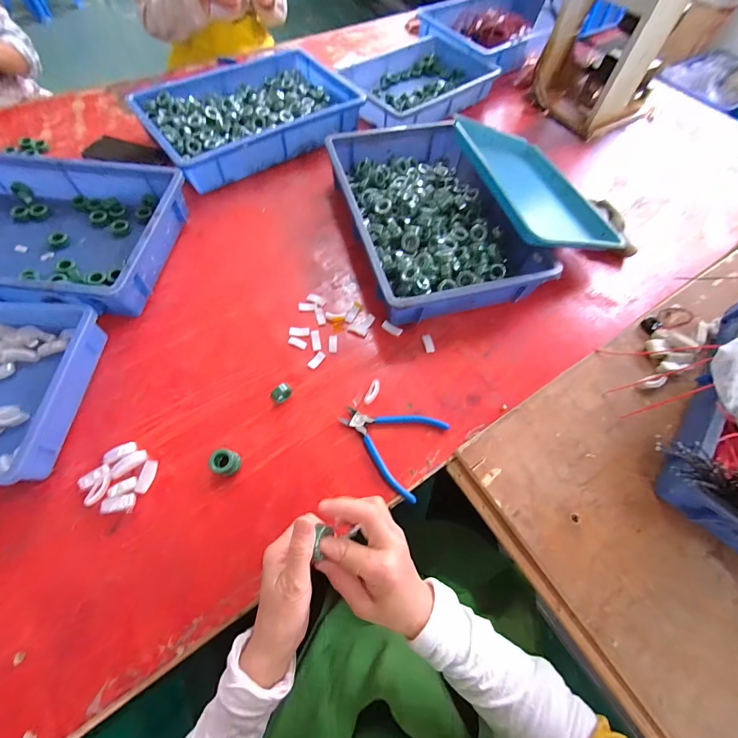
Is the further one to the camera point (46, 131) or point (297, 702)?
point (46, 131)

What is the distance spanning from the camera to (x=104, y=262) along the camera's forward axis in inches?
23.34

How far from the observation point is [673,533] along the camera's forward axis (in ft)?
1.418

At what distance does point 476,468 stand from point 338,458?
0.608 feet

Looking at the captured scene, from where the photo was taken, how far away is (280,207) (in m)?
0.692

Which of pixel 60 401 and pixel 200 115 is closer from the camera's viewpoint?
pixel 60 401

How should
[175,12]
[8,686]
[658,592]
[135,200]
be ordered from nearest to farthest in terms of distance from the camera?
[8,686]
[658,592]
[135,200]
[175,12]

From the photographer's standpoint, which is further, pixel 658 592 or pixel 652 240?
pixel 652 240

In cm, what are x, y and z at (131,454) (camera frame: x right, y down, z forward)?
(-31.0, 11.1, 44.6)

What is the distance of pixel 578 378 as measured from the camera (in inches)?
20.49

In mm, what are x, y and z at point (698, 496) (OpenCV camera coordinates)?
(376, 146, 389)

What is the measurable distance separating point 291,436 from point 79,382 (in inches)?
11.84

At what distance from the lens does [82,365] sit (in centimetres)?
46.8

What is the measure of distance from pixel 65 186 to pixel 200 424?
56.9cm

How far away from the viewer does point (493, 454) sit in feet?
1.523

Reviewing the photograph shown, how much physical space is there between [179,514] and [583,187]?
1010 mm

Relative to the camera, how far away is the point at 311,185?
735mm

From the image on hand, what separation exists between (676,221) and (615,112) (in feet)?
1.156

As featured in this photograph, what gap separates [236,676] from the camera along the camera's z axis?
0.287 m

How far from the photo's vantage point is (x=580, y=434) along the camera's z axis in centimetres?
48.1

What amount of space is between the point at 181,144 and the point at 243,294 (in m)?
0.392

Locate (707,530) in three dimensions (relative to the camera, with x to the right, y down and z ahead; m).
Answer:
(0.432, 0.206, 0.435)

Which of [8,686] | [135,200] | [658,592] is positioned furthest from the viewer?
[135,200]
